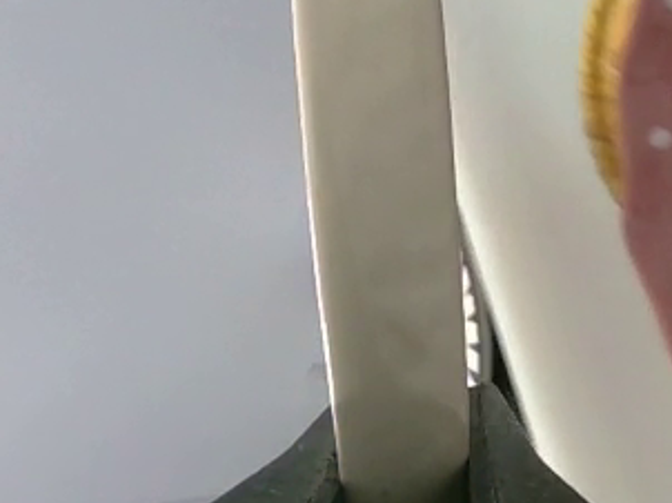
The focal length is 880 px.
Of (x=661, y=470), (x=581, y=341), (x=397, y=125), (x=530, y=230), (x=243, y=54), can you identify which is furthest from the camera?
(x=243, y=54)

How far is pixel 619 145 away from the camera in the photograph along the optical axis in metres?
0.282

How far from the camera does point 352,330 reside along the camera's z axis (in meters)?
0.097

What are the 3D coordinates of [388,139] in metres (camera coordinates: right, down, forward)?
(0.006, -0.012, 0.092)

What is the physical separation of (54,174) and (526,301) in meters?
0.399

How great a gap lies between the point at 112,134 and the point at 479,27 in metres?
0.301

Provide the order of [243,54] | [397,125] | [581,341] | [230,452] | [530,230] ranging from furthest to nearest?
[230,452], [243,54], [530,230], [581,341], [397,125]

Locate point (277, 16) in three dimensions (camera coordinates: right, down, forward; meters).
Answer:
(-0.032, -0.135, 0.521)

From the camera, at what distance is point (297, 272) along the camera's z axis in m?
0.772

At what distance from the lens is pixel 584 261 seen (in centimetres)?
28.9

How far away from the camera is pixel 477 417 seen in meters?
0.118

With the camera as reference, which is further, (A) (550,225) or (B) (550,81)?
(B) (550,81)

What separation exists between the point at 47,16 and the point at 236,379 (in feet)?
1.646

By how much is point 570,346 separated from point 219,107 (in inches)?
14.19

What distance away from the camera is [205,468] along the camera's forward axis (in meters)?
1.075

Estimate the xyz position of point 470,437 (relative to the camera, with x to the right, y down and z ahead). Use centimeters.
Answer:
(1.7, 2.3, 10.8)

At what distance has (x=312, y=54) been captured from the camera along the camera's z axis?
0.297ft

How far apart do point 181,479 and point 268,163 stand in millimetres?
574

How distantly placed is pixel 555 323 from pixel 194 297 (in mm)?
526

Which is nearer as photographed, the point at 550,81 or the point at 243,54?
the point at 550,81

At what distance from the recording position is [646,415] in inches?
10.23

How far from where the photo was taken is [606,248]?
292 millimetres

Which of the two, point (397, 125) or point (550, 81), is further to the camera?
point (550, 81)
